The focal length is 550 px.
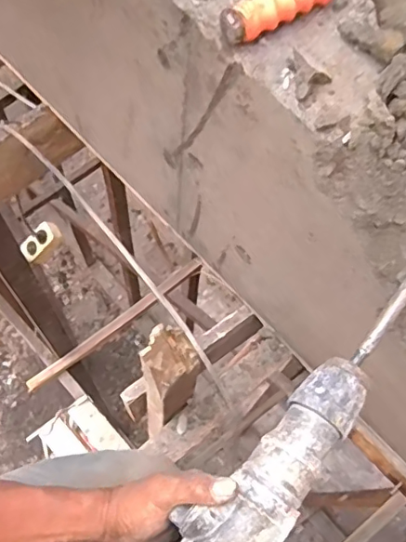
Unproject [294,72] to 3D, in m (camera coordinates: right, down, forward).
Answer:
(0.079, -0.170, 0.511)

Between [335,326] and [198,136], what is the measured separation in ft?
0.883

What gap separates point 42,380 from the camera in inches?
74.33

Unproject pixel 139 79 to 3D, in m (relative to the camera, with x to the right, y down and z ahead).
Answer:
(-0.075, -0.219, 0.669)

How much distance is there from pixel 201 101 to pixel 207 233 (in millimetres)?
233

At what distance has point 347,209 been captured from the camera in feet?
1.719

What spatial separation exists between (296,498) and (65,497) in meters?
0.189

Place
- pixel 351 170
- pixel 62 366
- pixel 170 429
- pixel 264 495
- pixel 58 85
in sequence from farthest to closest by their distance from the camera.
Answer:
1. pixel 62 366
2. pixel 58 85
3. pixel 170 429
4. pixel 351 170
5. pixel 264 495

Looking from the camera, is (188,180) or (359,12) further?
(188,180)

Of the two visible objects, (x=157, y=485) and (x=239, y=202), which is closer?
(x=157, y=485)

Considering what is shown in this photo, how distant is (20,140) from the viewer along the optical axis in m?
0.952

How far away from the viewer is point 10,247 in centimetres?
127.8

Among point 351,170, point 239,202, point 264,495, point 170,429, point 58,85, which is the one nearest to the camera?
point 264,495

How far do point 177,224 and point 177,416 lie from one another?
29.0 centimetres

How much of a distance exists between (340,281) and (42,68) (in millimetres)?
630

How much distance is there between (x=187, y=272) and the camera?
6.870 ft

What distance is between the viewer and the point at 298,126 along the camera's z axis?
0.502 m

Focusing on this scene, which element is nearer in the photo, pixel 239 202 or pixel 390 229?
pixel 390 229

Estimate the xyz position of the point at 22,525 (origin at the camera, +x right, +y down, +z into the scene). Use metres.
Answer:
(-0.142, 0.200, 0.401)

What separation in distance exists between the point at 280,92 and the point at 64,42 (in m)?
0.430

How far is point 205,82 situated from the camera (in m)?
0.567

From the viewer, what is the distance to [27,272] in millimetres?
1390

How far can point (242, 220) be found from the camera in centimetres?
69.5
